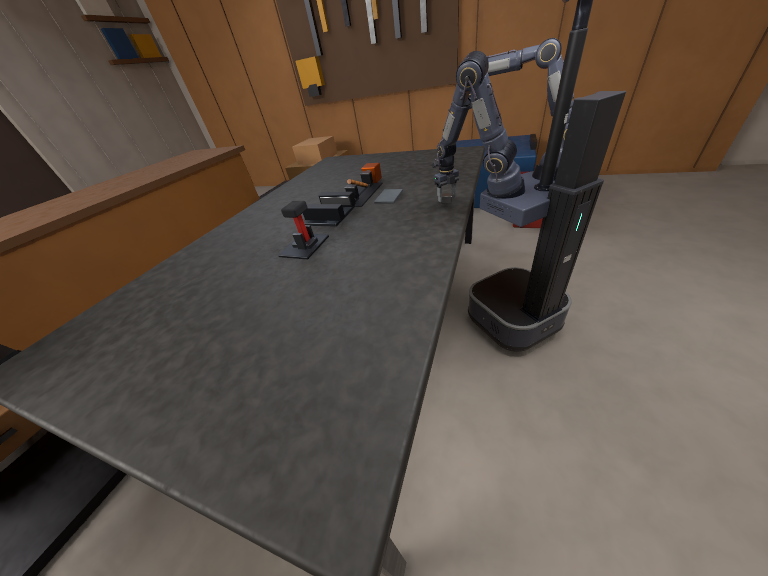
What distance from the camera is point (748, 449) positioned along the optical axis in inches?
45.19

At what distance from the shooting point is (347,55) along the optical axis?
3.439 meters

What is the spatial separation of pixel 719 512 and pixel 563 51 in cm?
379.7

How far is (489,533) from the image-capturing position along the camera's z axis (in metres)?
1.068

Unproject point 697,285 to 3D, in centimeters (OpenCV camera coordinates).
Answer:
(210.8, -1.7, 185.3)

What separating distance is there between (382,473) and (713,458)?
1.538 m

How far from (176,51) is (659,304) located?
6.578 meters

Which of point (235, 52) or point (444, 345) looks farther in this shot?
point (235, 52)

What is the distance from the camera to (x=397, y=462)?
544 mm

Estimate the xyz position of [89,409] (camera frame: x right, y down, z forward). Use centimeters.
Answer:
(-80.7, 33.3, 75.5)

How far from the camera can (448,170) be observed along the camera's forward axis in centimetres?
127.6

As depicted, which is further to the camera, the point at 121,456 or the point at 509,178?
the point at 509,178

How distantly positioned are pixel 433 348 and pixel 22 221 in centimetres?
286.6

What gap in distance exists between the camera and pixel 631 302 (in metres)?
1.826

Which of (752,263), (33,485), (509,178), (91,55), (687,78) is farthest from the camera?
(91,55)

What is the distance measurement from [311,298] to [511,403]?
1172 millimetres

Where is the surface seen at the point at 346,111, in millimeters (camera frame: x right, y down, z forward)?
(-532, -2502, 3908)

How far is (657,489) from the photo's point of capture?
3.590ft

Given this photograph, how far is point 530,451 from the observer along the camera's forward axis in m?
1.258

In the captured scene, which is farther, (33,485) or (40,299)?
(40,299)

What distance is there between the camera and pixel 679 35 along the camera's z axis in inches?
100.05

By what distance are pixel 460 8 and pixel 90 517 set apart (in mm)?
4858

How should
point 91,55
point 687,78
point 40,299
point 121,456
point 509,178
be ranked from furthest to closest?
1. point 91,55
2. point 687,78
3. point 40,299
4. point 509,178
5. point 121,456
